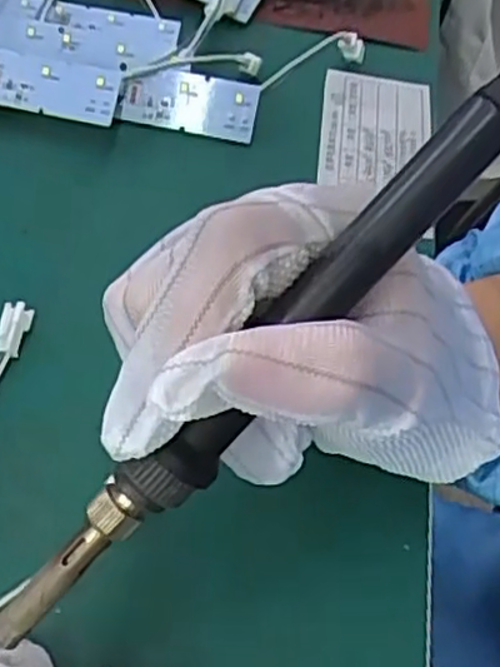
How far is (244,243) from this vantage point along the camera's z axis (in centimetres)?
17.6

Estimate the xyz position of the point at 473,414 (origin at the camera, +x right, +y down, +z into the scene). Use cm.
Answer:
(6.2, 2.3, 23.2)

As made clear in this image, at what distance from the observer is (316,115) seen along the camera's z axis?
39.0 cm

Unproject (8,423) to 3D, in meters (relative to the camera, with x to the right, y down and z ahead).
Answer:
(-0.083, 0.031, 0.270)

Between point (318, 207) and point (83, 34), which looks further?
point (83, 34)

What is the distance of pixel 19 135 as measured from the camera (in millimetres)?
342

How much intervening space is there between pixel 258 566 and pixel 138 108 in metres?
0.21

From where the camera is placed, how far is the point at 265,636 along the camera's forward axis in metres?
0.24

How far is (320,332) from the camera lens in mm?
175

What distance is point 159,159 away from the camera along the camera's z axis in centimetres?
35.5

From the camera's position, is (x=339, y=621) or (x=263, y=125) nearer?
(x=339, y=621)

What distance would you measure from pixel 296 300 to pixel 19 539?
0.408 ft

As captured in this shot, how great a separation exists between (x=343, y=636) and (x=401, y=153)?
0.732 feet

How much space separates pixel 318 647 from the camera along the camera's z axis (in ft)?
0.81

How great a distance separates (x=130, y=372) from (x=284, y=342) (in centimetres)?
3.5

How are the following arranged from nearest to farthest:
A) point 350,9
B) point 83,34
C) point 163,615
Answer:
point 163,615
point 83,34
point 350,9

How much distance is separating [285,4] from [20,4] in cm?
13.7

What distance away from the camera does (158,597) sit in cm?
24.0

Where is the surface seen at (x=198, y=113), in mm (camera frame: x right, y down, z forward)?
(-23, -96, 359)

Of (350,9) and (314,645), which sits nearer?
(314,645)

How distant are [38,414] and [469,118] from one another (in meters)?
0.17

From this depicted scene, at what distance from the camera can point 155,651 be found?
0.760 ft

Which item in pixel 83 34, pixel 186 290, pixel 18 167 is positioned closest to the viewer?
pixel 186 290
